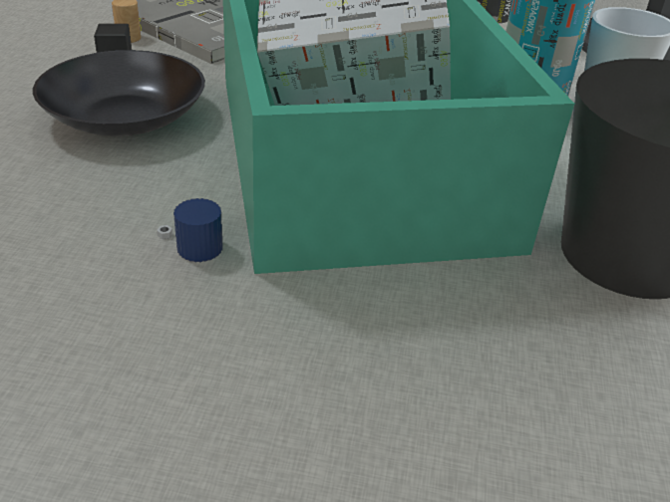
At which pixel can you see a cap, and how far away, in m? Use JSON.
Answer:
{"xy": [198, 229], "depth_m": 0.485}

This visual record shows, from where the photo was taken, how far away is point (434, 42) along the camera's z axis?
0.49m

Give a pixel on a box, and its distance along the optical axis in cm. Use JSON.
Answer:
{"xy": [354, 51], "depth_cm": 49.4}

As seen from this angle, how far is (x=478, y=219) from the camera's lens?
50.2 centimetres

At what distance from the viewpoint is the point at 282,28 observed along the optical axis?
0.50 m

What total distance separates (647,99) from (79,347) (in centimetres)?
38.2

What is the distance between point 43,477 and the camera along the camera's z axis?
361 mm

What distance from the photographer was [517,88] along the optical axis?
0.51 m

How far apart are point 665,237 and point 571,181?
70 millimetres

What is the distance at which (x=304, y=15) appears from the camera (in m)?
0.50

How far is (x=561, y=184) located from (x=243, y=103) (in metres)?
0.28

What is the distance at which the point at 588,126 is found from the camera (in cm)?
45.4

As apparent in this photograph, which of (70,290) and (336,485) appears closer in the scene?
(336,485)

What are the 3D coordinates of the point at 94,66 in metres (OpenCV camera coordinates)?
(-0.229, -0.176, 0.686)

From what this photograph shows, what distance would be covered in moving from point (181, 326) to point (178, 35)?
1.429ft

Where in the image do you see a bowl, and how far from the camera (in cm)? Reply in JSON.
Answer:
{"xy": [119, 91], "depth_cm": 68.8}

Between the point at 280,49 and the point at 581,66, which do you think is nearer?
the point at 280,49

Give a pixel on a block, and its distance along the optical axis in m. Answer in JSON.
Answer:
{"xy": [112, 37], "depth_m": 0.729}

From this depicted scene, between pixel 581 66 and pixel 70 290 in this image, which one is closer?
pixel 70 290

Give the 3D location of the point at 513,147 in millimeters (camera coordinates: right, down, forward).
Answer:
(114, -66, 470)

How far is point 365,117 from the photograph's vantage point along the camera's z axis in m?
0.44
